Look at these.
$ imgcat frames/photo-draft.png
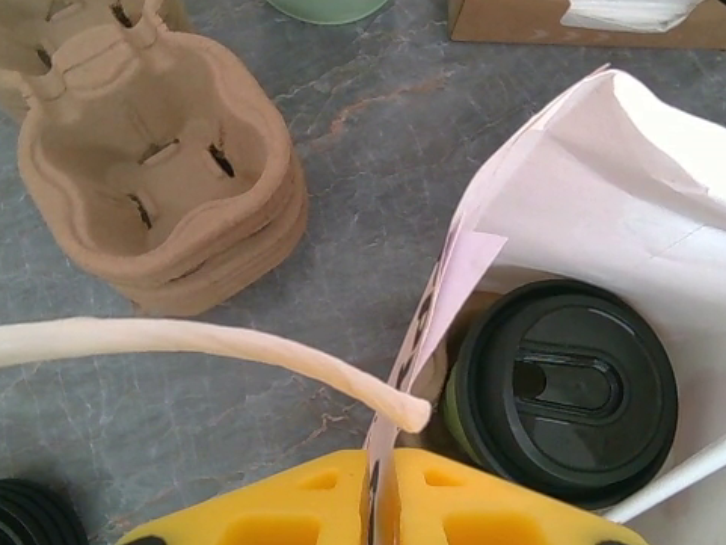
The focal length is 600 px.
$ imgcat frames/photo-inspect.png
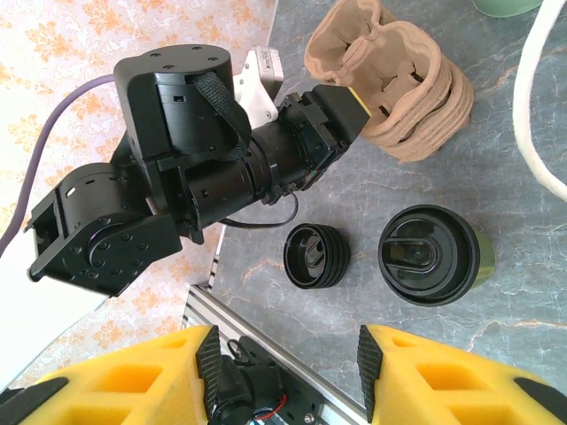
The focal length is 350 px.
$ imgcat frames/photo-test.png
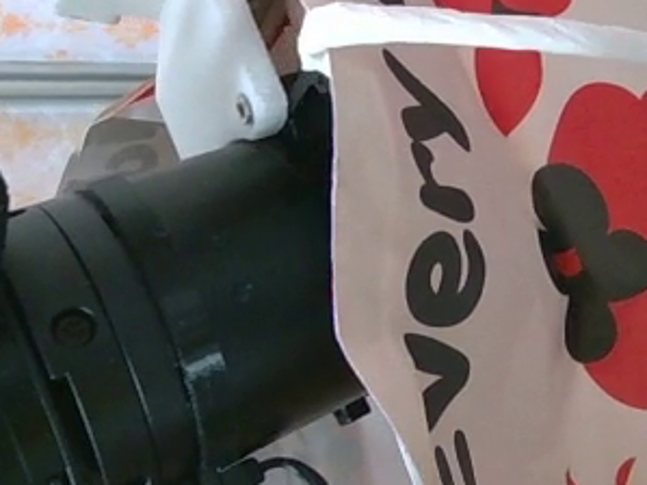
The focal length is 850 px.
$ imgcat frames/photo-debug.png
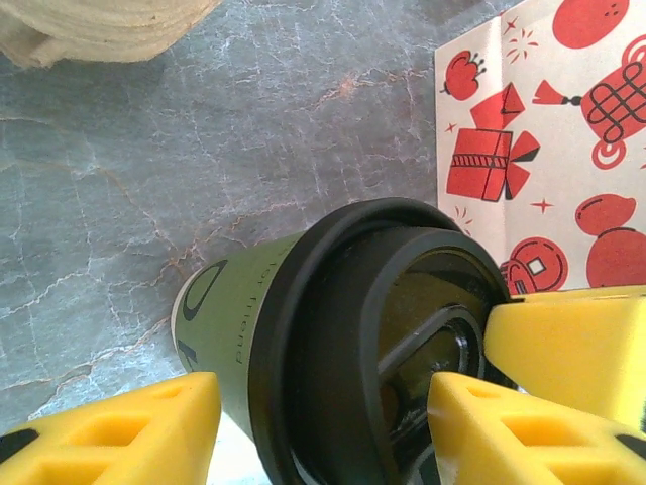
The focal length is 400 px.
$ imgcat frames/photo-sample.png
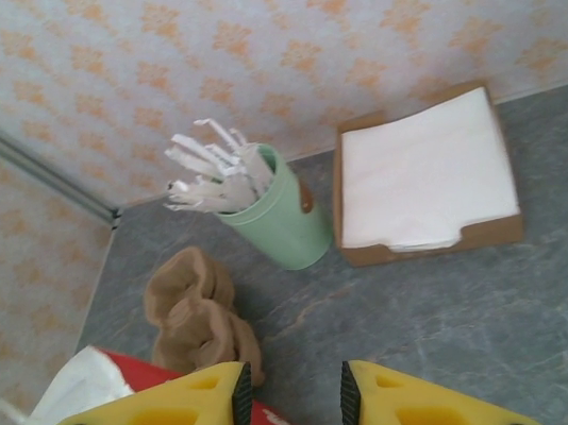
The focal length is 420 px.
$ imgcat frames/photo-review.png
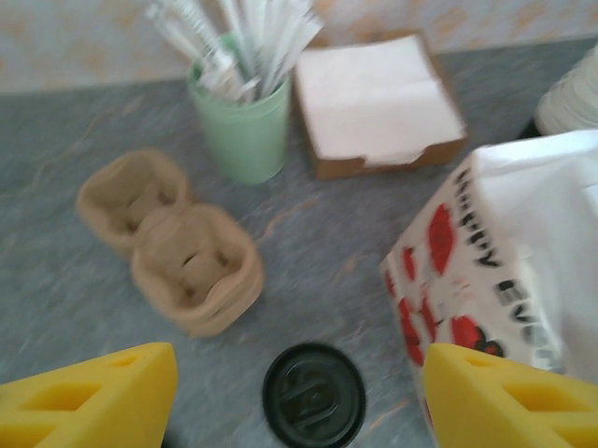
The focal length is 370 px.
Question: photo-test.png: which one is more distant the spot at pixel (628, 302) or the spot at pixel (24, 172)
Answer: spot at pixel (24, 172)

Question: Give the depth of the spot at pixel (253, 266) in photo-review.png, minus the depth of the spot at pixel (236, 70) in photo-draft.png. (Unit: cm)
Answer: 8.6

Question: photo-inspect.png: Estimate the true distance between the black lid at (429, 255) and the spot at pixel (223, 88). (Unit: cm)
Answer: 21.1

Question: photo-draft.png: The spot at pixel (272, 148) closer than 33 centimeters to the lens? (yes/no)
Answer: Yes.

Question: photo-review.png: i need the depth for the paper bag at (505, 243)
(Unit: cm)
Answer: 20.9

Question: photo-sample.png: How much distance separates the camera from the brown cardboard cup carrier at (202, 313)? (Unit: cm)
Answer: 50.4

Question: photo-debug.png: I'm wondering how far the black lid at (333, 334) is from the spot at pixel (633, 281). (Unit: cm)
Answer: 19.0

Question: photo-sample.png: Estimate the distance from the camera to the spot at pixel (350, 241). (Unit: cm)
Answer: 51.2

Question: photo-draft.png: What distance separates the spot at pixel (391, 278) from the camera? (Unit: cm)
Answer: 35.9

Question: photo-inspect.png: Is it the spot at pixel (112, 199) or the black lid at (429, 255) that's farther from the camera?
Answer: black lid at (429, 255)

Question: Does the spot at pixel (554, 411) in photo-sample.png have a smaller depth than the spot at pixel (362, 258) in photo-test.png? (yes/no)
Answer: No.

